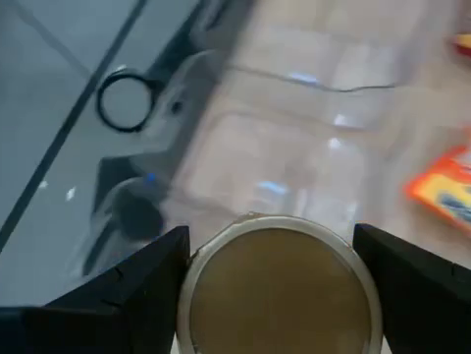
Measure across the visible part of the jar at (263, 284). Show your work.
Actual size ~ 5.4 cm
Edge pixels: (183, 284), (374, 284)
Size in pixels = 374 - 183 = 191 px
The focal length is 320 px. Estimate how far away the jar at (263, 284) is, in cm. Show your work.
Depth = focal length * actual size / size in pixels = 320 * 5.4 / 191 = 9.0 cm
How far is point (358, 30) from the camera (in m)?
0.471
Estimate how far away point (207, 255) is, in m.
0.095
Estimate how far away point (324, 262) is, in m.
0.090
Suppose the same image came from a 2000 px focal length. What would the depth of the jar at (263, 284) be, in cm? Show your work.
Depth = focal length * actual size / size in pixels = 2000 * 5.4 / 191 = 56.5 cm
